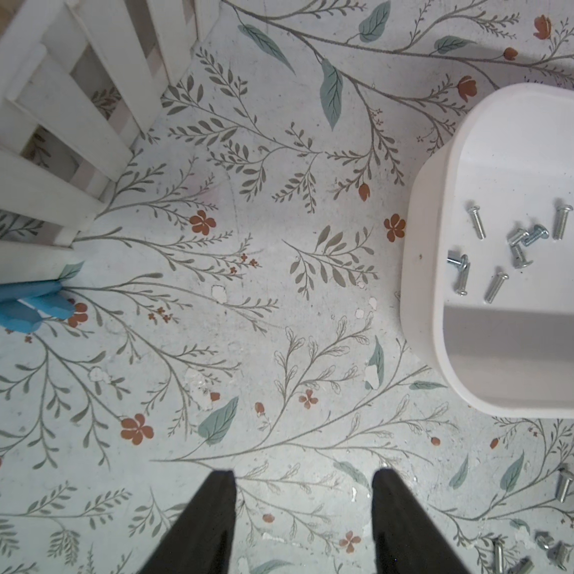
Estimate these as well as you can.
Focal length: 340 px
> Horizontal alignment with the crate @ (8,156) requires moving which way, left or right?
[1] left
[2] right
[1] left
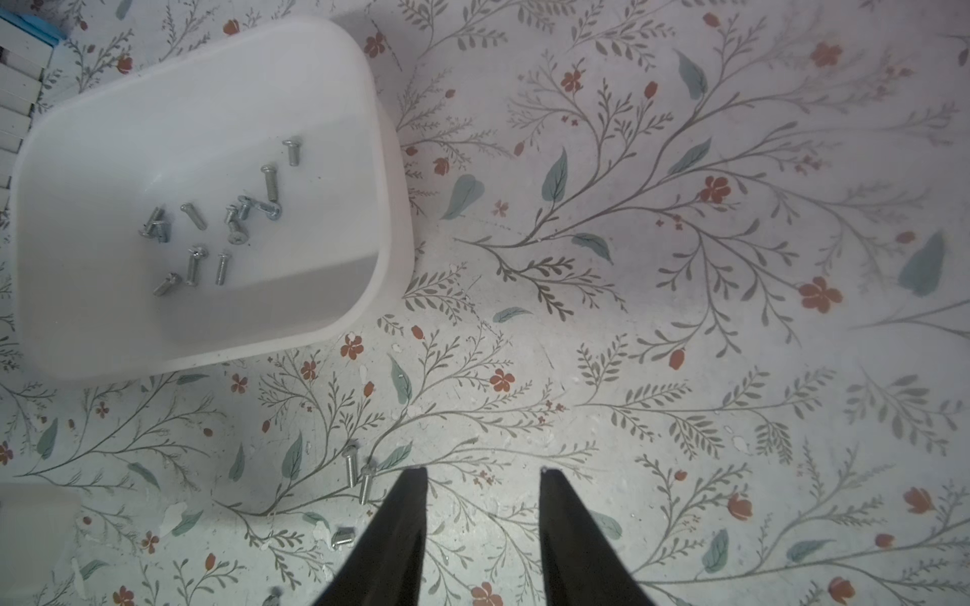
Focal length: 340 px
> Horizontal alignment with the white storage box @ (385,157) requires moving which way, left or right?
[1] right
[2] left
[2] left
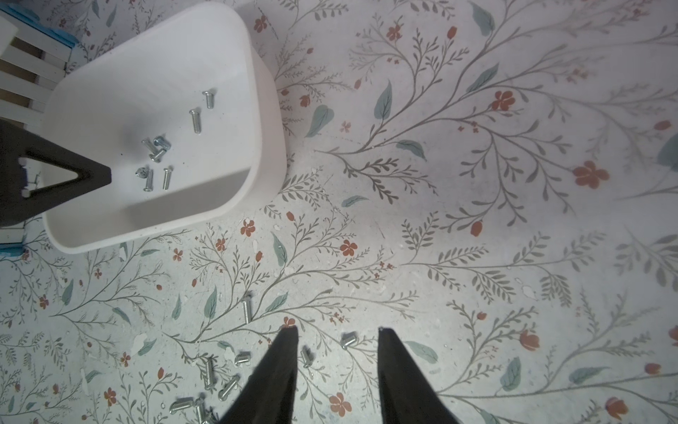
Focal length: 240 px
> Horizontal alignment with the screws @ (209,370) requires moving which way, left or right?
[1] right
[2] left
[2] left
